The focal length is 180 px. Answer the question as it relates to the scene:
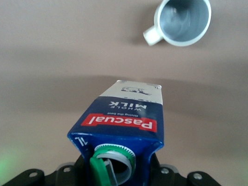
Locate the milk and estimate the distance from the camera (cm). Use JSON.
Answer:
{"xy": [120, 122], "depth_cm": 13.0}

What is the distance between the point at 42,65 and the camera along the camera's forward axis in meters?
0.416

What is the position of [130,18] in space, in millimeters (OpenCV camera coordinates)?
(14, -152, 368)

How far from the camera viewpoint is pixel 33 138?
490mm

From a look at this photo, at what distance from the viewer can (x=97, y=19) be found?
0.373 m

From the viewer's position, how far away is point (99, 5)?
36.3cm

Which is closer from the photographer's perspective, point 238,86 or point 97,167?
point 97,167

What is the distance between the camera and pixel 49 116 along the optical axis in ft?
1.516

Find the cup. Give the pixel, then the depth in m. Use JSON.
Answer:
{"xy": [184, 16], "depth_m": 0.356}

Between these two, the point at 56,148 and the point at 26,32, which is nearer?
the point at 26,32

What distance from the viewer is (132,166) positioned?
4.68 inches

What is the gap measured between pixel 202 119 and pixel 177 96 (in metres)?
0.092

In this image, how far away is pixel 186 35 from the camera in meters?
0.331

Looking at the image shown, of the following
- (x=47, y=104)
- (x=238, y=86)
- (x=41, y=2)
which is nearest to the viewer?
(x=41, y=2)

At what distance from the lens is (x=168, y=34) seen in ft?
1.212

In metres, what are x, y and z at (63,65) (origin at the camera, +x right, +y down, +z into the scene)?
(-0.135, -0.063, 0.412)

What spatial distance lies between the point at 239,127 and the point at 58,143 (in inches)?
18.75

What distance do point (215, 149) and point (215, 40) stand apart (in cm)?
28.6

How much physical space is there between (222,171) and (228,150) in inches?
2.82
